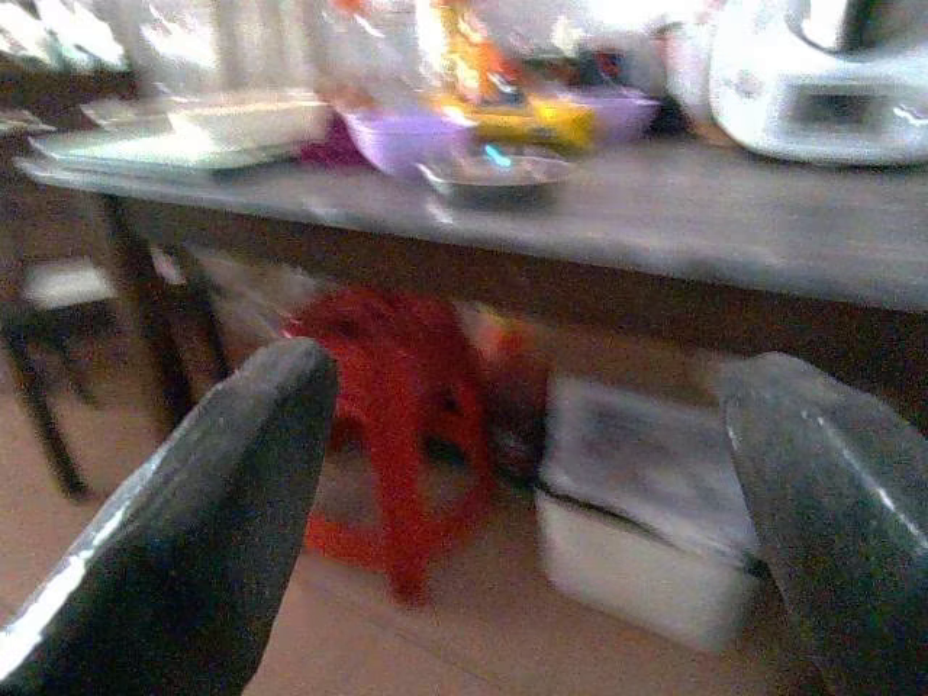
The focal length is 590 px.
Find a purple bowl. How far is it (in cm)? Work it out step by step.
Pixel: (395, 141)
Endpoints: (356, 146), (468, 143)
Apparent span = sqrt((468 - 356)**2 + (146 - 143)**2) = 112 px
Physical span ~ 12.8 cm
Depth = focal length * physical span / apparent span = 590 * 12.8 / 112 = 67.4 cm
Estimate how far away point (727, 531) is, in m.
0.794
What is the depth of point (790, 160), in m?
0.708
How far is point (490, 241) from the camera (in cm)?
50.8
